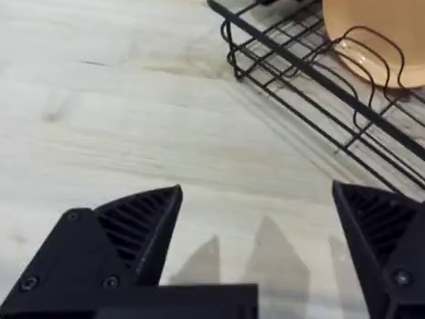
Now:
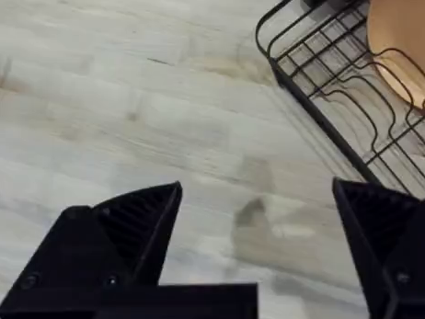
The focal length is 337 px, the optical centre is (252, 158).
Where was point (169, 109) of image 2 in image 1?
[102, 108]
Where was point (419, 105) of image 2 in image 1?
[394, 83]
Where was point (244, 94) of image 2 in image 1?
[196, 89]
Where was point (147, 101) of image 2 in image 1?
[75, 101]
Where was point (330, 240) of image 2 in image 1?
[324, 245]
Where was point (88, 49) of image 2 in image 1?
[7, 55]
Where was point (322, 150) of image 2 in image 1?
[295, 139]
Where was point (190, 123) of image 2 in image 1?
[129, 121]
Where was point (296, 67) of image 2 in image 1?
[254, 62]
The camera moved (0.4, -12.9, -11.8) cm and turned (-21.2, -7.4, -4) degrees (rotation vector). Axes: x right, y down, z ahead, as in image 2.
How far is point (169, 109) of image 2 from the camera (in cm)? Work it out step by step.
In image 1: (102, 108)
Lens distortion: small
With the camera's turn undone = (102, 108) rotated by (21.2, 7.4, 4) degrees = (144, -38)
Parallax in y = -38 - 109 = -147 px
Pixels from centre = -38 - 158 = -196 px
Depth = (focal length * move down - pixels from centre * move ahead) / parallax = (337 * (-12.9) - (-196) * (-11.8)) / (-147) = (-4347.3 - 2312.8) / (-147) = -6660.1 / (-147) = 45.3 cm
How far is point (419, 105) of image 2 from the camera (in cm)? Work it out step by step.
In image 1: (394, 83)
Lens distortion: small
With the camera's turn undone = (394, 83) rotated by (21.2, 7.4, 4) degrees = (491, -64)
Parallax in y = -64 - 105 = -169 px
Pixels from centre = -64 - 158 = -222 px
Depth = (focal length * move down - pixels from centre * move ahead) / parallax = (337 * (-12.9) - (-222) * (-11.8)) / (-169) = (-4347.3 - 2619.6) / (-169) = -6966.9 / (-169) = 41.2 cm
